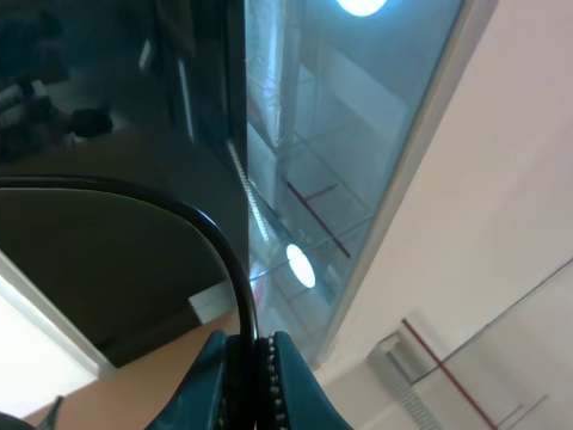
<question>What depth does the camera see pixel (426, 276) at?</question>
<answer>around 227.6 centimetres</answer>
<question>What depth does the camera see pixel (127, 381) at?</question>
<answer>around 93.1 centimetres</answer>
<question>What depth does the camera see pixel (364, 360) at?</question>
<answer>around 359.1 centimetres</answer>
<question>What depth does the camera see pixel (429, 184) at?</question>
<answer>around 121.2 centimetres</answer>
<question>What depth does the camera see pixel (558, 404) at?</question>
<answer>around 237.3 centimetres</answer>
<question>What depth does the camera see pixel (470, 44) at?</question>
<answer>around 80.2 centimetres</answer>
